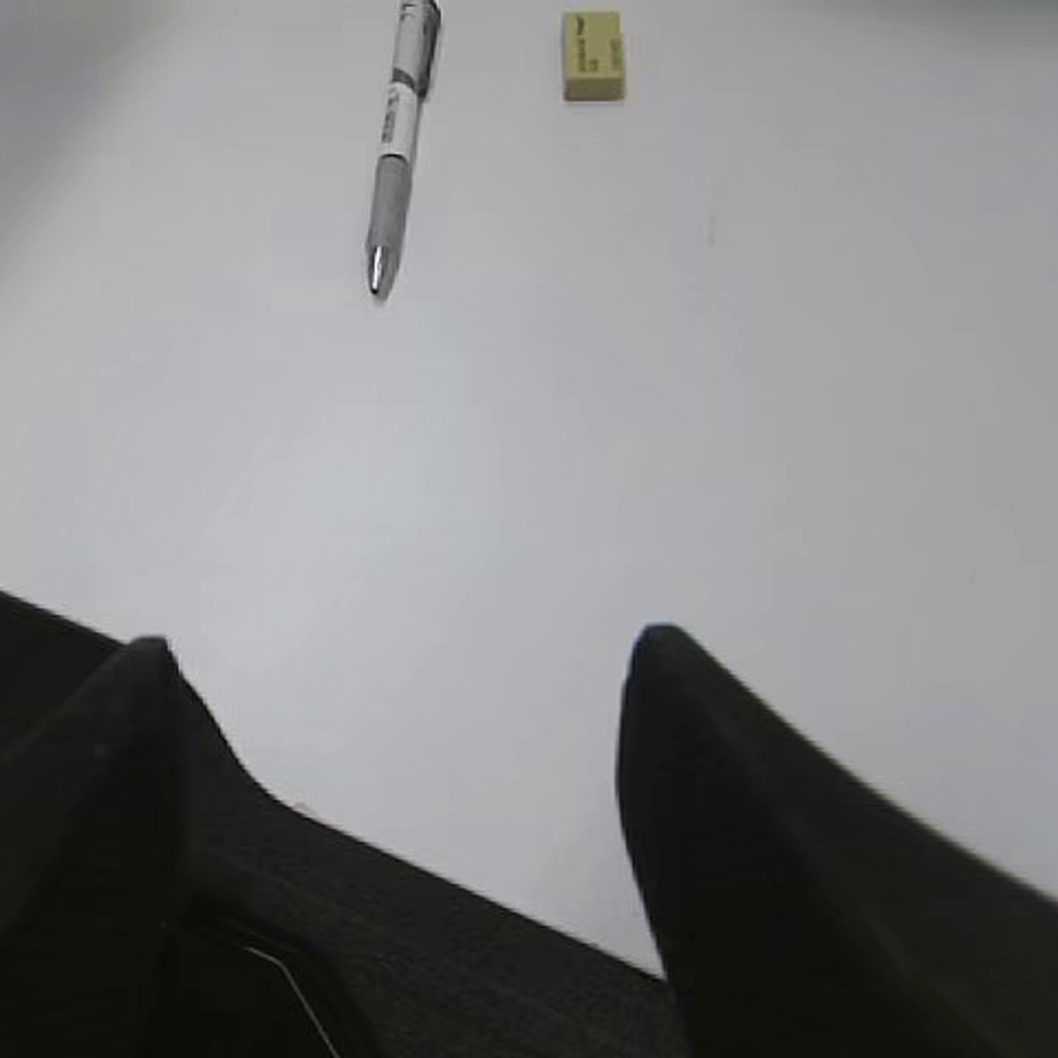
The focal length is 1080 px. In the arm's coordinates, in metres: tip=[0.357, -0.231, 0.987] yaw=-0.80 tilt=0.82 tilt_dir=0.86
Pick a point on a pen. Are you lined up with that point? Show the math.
Pen: at (415, 65)
Where the gripper would land if lowered straight down: (456, 847)
Error right in the image ≈ -0.008 m
Error up in the image ≈ 0.281 m
Image right, in the arm's axes = (cos(yaw), sin(yaw)) = (cos(-0.80), sin(-0.80)) = (0.697, -0.717)
Image up, in the arm's axes = (-sin(yaw), cos(yaw)) = (0.717, 0.697)
Move = error right × image right + error up × image up = -0.008 × (0.697, -0.717) + 0.281 × (0.717, 0.697) = (0.196, 0.202) m
Goal = tip + move = (0.357, -0.231) + (0.196, 0.202) = (0.553, -0.029) m
Distance to move = √(0.196² + 0.202²) = 0.281 m
Lined up (within 0.02 m)? 0.281 ≥ 0.02, so no
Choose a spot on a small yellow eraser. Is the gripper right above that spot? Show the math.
Small yellow eraser: at (596, 76)
Where the gripper would land if lowered straight down: (456, 847)
Error right in the image ≈ 0.059 m
Error up in the image ≈ 0.269 m
Image right, in the arm's axes = (cos(yaw), sin(yaw)) = (cos(-0.80), sin(-0.80)) = (0.697, -0.717)
Image up, in the arm's axes = (-sin(yaw), cos(yaw)) = (0.717, 0.697)
Move = error right × image right + error up × image up = 0.059 × (0.697, -0.717) + 0.269 × (0.717, 0.697) = (0.234, 0.145) m
Goal = tip + move = (0.357, -0.231) + (0.234, 0.145) = (0.591, -0.086) m
Distance to move = √(0.234² + 0.145²) = 0.275 m
Lined up (within 0.02 m)? 0.275 ≥ 0.02, so no
